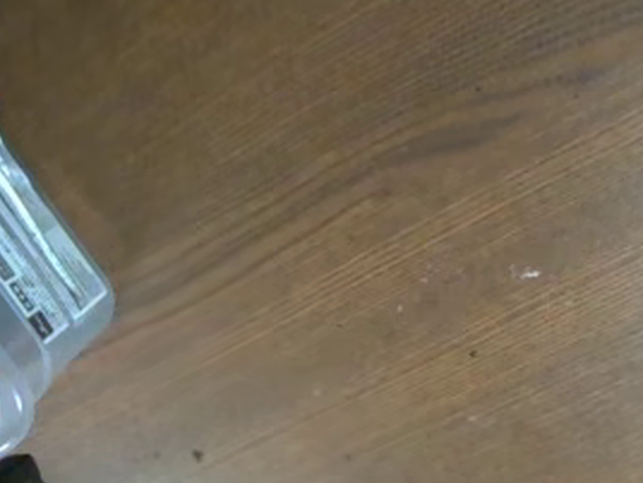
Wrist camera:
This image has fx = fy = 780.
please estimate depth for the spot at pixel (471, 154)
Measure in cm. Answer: roughly 31.3 cm
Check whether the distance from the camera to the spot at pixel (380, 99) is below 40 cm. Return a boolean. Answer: true
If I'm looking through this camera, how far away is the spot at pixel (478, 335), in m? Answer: roughly 0.335 m
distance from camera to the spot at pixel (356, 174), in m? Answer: roughly 0.325 m
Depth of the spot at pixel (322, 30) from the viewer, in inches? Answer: roughly 12.2 in
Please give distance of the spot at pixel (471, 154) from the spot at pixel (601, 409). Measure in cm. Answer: roughly 12.8 cm
